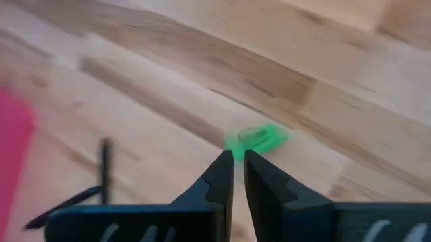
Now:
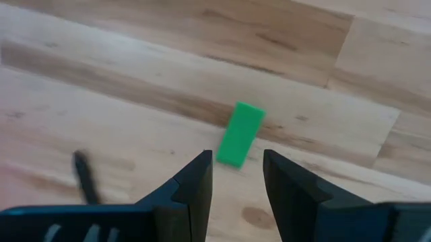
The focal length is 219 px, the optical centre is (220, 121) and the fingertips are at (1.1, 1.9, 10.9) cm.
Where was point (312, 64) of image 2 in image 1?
[284, 108]
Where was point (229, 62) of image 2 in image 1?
[225, 96]
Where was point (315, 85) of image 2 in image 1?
[285, 125]
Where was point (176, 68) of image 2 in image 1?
[190, 94]
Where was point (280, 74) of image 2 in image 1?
[260, 111]
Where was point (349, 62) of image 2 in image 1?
[312, 113]
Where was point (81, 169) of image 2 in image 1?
[104, 153]
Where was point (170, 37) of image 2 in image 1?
[190, 73]
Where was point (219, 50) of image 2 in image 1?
[221, 87]
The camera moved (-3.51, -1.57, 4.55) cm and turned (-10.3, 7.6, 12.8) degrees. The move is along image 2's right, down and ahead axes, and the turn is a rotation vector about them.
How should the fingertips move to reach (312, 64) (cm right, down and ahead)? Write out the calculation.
Same point in image 1: (284, 108)
Lens distortion: small
With the camera's turn undone = (284, 108) rotated by (10.3, -7.6, -12.8) degrees = (246, 58)
Parallax in x = 246 − 312 = -66 px
Pixels from centre = 246 − 220 = 26 px
Depth = (focal length × move right − pixels from centre × move ahead) / parallax = (219 × (-3.51) − 26 × 4.55) / (-66) = (-768.69 − 118.3) / (-66) = -886.99 / (-66) = 13.4 cm
Right of the camera = (x − centre x) × depth / focal length = (312 − 220) × 13.4 / 219 = 5.6 cm
Down from the camera = (y − centre y) × depth / focal length = (64 − 121) × 13.4 / 219 = -3.5 cm
Offset = (right, down, depth) − fingertips = (5.6, -3.5, 13.4) − (1.1, 1.9, 10.9) = (4.5, -5.4, 2.5) cm
Is that point where the fingertips would close? no
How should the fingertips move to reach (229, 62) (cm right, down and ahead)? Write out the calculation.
Same point in image 1: (225, 96)
Lens distortion: small
With the camera's turn undone = (225, 96) rotated by (10.3, -7.6, -12.8) degrees = (185, 58)
Parallax in x = 185 − 229 = -44 px
Pixels from centre = 185 − 220 = -35 px
Depth = (focal length × move right − pixels from centre × move ahead) / parallax = (219 × (-3.51) − (-35) × 4.55) / (-44) = (-768.69 − (-159.25)) / (-44) = -609.44 / (-44) = 13.9 cm
Right of the camera = (x − centre x) × depth / focal length = (229 − 220) × 13.9 / 219 = 0.6 cm
Down from the camera = (y − centre y) × depth / focal length = (62 − 121) × 13.9 / 219 = -3.7 cm
Offset = (right, down, depth) − fingertips = (0.6, -3.7, 13.9) − (1.1, 1.9, 10.9) = (-0.5, -5.6, 3.0) cm
Is that point where the fingertips would close? no
